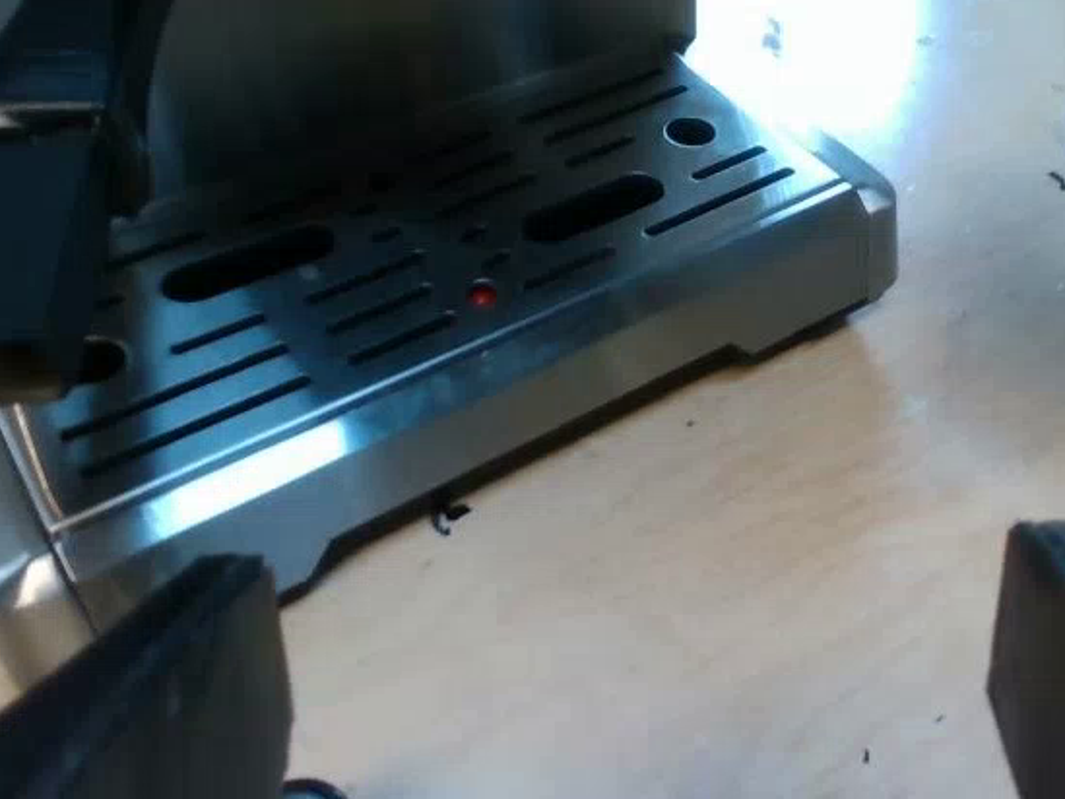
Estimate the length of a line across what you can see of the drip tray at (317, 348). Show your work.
Real span ~ 27.1 cm
Edges: (32, 492), (762, 130)
Span in the image = sqrt((762 - 32)**2 + (492 - 130)**2) = 815 px
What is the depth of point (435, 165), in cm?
41.6
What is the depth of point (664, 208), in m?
0.40
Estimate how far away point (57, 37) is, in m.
0.20
